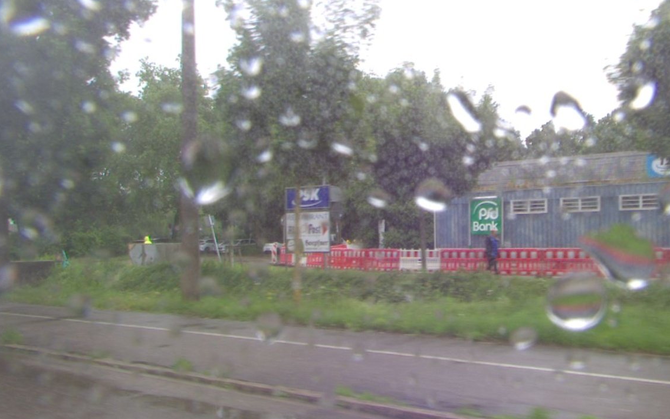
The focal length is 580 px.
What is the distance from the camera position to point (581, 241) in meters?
30.0

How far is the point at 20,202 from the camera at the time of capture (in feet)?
58.0

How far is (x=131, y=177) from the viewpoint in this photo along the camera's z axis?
219ft

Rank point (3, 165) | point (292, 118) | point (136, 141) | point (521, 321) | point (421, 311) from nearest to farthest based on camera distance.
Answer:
point (521, 321) → point (421, 311) → point (292, 118) → point (3, 165) → point (136, 141)

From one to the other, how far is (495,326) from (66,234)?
50.8m

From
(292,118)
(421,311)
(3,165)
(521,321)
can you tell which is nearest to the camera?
(521,321)

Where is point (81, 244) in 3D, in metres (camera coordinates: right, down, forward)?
(-20.84, 2.95, 52.02)

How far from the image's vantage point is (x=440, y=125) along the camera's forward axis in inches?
716

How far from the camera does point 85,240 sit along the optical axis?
5237 centimetres

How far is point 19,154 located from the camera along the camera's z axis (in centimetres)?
1722

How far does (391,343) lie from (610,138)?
56.3 meters

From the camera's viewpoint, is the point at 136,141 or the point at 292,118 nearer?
the point at 292,118

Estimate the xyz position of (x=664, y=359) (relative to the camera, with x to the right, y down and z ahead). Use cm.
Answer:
(415, 181, 669)

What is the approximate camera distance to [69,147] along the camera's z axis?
17376 mm

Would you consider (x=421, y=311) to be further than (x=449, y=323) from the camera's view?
Yes

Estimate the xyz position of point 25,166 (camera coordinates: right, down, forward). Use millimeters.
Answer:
(-8181, -1055, 17117)

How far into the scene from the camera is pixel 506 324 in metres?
8.26

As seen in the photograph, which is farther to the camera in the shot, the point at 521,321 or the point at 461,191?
the point at 461,191

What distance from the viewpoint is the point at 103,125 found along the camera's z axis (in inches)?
725

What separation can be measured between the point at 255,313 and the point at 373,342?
12.3ft

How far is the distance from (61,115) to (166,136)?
46.8 m

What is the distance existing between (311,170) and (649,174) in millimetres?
24984

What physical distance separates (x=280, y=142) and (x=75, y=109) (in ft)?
30.3
